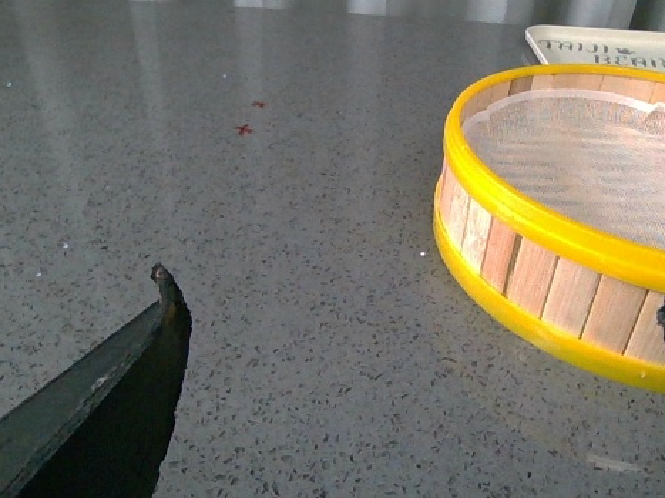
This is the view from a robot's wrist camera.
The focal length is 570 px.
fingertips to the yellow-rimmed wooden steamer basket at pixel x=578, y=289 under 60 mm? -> no
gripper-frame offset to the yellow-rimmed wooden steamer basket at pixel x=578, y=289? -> 77 mm to the right, then 82 mm down, then 105 mm forward
